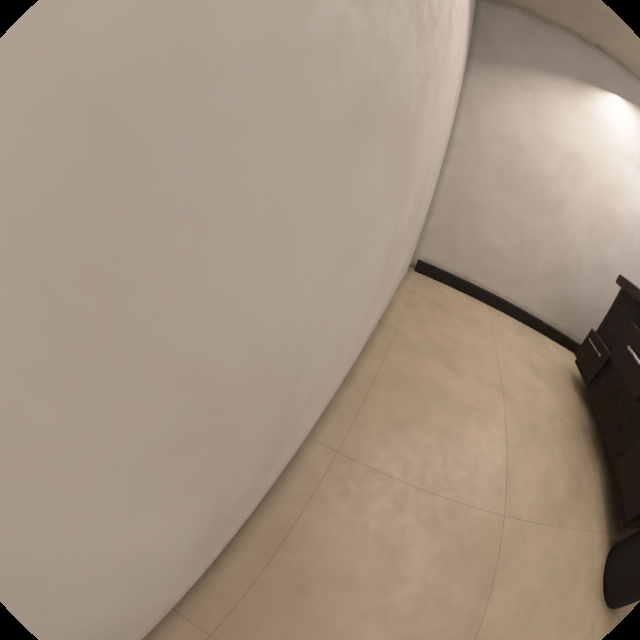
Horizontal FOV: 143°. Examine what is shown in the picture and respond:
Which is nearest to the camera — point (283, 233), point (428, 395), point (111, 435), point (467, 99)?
point (111, 435)

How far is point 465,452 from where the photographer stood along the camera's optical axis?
684 millimetres

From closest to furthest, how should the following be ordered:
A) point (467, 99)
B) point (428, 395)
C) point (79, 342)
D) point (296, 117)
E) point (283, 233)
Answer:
point (79, 342) → point (296, 117) → point (283, 233) → point (428, 395) → point (467, 99)

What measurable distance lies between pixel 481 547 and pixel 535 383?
1003mm

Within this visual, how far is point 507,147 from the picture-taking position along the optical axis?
114.5 centimetres

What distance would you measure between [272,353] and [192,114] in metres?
0.19

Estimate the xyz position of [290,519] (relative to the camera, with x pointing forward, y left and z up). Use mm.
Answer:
(474, 69, -469)

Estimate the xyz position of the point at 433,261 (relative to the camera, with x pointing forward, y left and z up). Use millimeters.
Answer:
(1823, -879, 453)

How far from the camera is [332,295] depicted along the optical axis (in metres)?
0.32

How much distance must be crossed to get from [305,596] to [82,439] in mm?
600

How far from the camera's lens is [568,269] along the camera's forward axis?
127.1 centimetres

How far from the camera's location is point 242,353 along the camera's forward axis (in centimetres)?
17.5

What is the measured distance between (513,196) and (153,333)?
6.757 ft

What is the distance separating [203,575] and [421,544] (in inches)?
20.60

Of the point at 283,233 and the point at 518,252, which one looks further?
the point at 518,252

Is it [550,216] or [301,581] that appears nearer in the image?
[301,581]

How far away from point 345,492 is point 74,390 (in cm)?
66.2

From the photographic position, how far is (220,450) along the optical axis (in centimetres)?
20.1

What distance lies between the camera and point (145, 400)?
0.333ft

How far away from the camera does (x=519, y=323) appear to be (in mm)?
1590

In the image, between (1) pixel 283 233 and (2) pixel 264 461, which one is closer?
(1) pixel 283 233

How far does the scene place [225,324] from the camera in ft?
0.47

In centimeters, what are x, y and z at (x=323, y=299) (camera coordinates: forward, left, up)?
(29.3, -0.4, 2.3)
